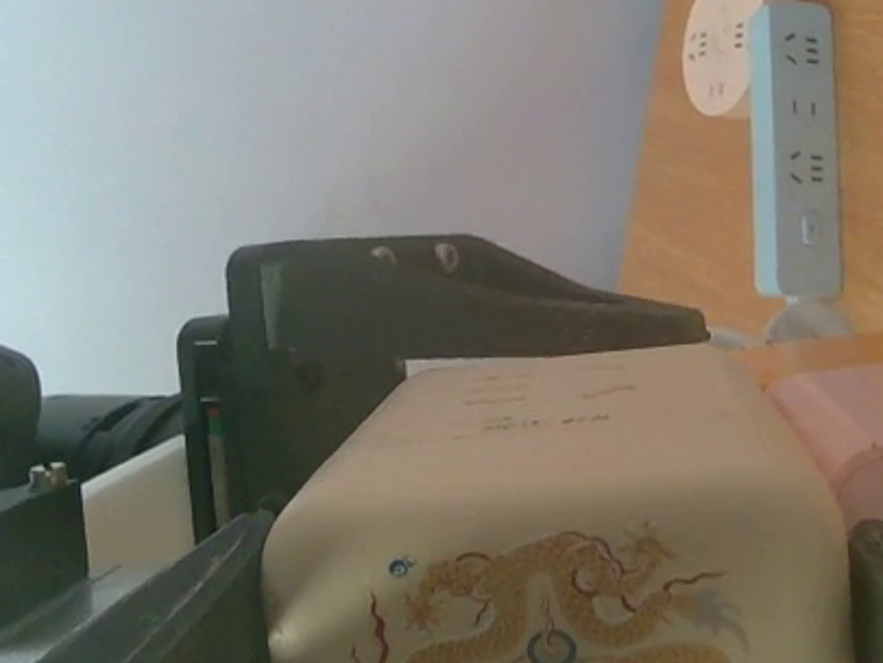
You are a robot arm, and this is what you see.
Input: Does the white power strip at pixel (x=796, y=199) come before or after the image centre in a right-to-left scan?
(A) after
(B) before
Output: (B)
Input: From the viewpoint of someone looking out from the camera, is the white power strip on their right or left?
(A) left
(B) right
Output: (B)
